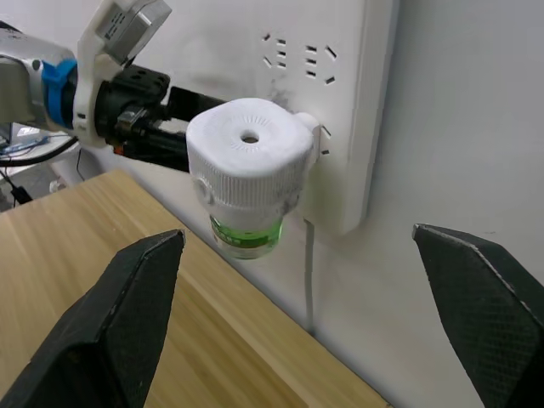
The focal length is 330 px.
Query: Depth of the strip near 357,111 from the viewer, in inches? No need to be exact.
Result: about 7 in
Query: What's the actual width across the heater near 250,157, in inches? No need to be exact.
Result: about 2 in
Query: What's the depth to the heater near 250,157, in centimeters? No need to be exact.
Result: about 14 cm
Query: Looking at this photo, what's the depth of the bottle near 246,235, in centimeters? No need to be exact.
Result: about 17 cm
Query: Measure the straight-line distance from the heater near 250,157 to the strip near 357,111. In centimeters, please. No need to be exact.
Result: about 7 cm
